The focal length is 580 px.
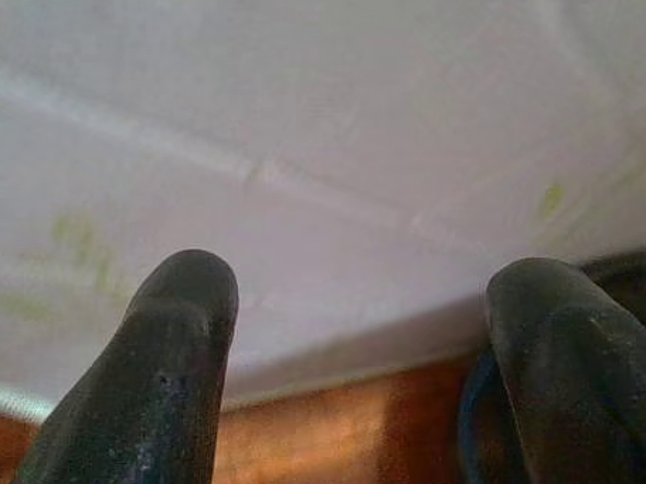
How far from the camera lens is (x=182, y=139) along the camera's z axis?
201 mm

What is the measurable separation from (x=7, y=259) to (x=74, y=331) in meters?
0.10

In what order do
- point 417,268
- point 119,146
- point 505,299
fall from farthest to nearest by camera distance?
point 417,268
point 119,146
point 505,299

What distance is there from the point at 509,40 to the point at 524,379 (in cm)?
14.7

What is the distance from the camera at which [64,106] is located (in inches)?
6.80

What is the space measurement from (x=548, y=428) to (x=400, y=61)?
0.14 meters

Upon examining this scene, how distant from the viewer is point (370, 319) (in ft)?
1.51

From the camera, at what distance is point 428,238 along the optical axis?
333mm

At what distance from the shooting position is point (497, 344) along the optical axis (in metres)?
0.10

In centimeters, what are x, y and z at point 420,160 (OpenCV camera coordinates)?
(4.2, -3.6, 25.1)

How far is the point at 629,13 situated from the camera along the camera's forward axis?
196mm

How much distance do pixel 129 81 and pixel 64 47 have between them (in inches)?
0.83

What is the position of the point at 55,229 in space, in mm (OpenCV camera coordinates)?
(-109, -5, 232)

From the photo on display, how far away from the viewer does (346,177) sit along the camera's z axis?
0.820ft

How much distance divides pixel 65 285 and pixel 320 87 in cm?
16.8

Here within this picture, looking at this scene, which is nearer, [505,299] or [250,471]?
[505,299]

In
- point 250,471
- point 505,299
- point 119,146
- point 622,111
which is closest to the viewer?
point 505,299

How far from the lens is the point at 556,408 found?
0.07 m

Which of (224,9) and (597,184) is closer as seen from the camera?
(224,9)

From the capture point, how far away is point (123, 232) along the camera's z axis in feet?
0.81

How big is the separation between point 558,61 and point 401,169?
0.249 ft

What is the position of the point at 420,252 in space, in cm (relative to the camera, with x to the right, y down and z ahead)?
(5.9, 0.7, 35.1)

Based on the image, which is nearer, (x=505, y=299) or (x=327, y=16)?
(x=505, y=299)
